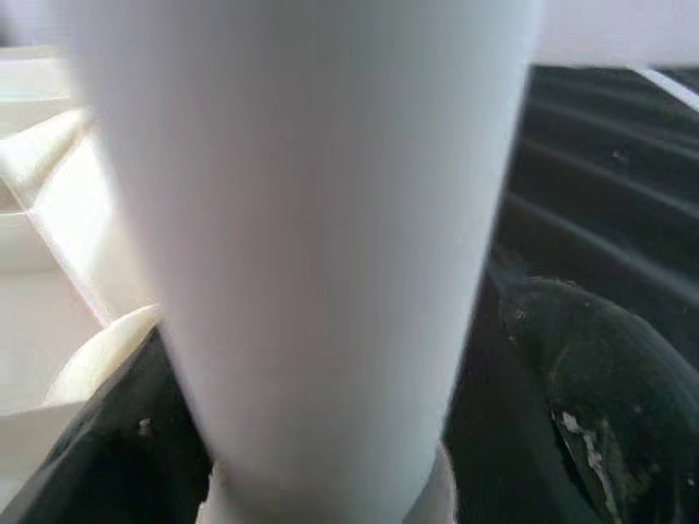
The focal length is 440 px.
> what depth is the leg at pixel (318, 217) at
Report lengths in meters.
0.053 meters
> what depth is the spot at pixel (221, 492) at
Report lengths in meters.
0.069 meters
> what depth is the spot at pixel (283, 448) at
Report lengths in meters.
0.061 meters
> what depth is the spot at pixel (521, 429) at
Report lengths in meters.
0.075 meters
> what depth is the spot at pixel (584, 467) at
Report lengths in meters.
0.069 meters
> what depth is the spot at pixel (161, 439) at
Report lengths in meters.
0.062 meters
